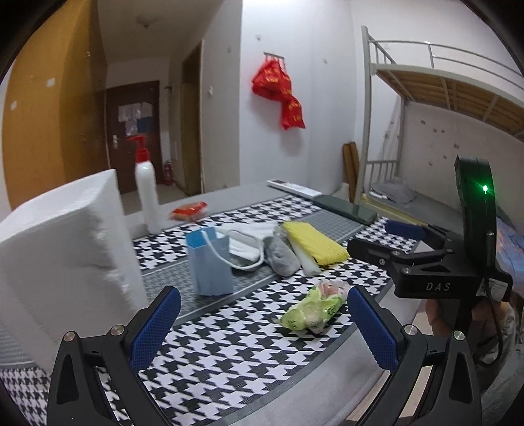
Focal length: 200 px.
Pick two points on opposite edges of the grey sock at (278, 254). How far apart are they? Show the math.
Physical size ≈ 6.7 cm
Opposite edges: (267, 237), (292, 274)
Apparent size = √((292 − 267)² + (274 − 237)²) = 45 px
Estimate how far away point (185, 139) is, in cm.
242.9
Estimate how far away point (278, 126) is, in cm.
147.4
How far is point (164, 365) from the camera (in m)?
0.147
